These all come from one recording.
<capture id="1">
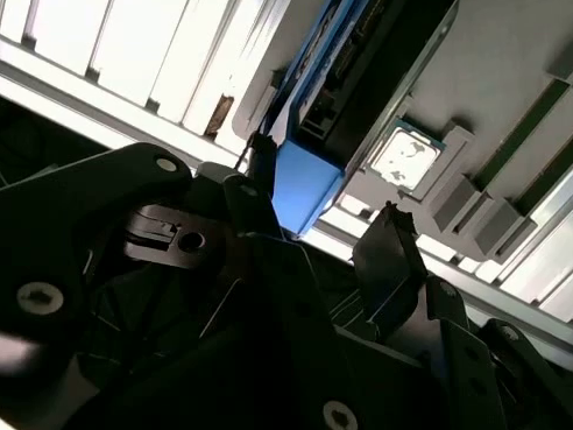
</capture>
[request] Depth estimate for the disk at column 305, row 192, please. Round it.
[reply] 0.14 m
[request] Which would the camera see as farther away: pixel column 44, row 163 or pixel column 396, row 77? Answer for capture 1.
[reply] pixel column 44, row 163
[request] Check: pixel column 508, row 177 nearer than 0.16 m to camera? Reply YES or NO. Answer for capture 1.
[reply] NO
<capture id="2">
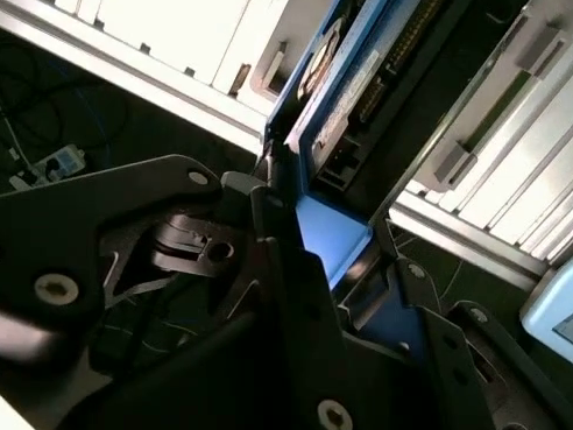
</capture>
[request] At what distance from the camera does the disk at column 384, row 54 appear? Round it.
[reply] 0.12 m
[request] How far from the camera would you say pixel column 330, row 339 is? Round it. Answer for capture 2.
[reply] 0.08 m
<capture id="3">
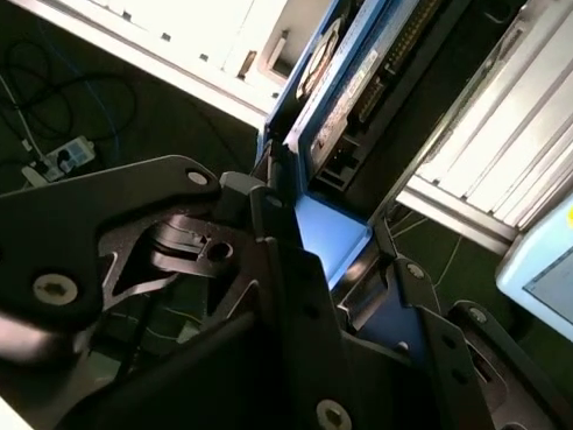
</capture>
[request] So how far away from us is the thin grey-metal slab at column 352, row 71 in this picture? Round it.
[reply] 0.14 m
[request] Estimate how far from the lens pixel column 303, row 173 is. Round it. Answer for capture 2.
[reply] 0.14 m
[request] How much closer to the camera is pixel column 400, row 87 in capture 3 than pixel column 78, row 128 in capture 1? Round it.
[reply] 0.18 m
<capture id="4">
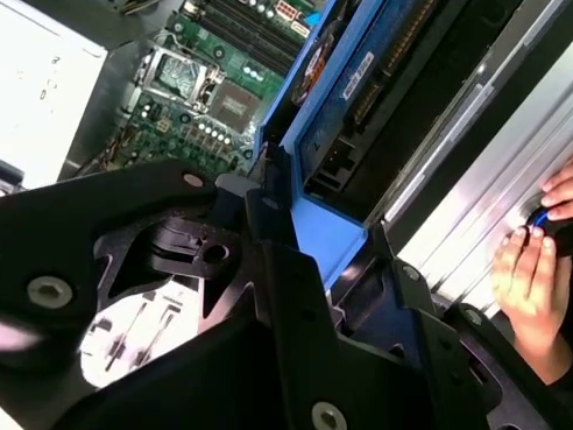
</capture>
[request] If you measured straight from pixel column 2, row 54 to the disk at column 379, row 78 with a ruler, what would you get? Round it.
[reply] 0.30 m
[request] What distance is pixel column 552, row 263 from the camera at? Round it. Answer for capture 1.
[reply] 0.34 m
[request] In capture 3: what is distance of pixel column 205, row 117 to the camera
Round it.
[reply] 1.35 m
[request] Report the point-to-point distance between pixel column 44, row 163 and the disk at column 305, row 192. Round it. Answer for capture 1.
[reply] 1.26 m
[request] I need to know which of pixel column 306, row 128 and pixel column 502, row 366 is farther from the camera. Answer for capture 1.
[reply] pixel column 306, row 128
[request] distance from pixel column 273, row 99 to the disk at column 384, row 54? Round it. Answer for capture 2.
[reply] 0.28 m
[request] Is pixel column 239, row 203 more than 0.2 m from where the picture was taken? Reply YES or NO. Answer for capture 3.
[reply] NO
